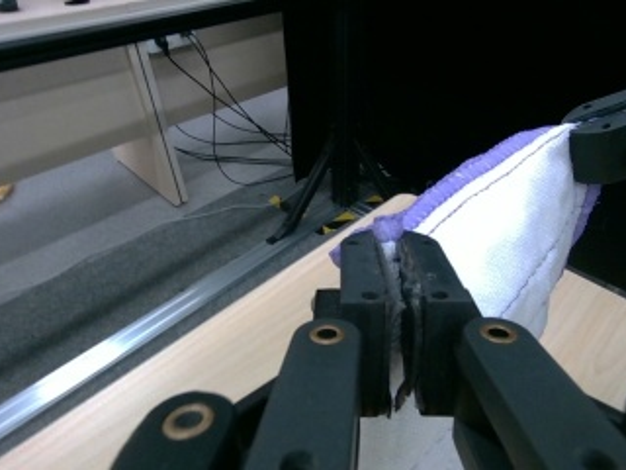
How far away from the viewer does the spot at pixel (26,175) sit? 1.34m
What's the range from the camera to the spot at pixel (49,269)? 1.48m
which of the spot at pixel (362,222) and the spot at pixel (85,308) does the camera see from farther away the spot at pixel (85,308)
How far off is the spot at pixel (65,116) from whoever took this picture? 1.33m
Give me the range from the camera to the spot at pixel (535,288). 0.14m
Give me the depth of the spot at pixel (6,400). 1.13m
What is the distance between the spot at pixel (535,288) and the spot at pixel (65,116), measured point to point? 1.48m
Length of the straight line joining the spot at pixel (85,308) and the spot at pixel (362,222)? 1.08m
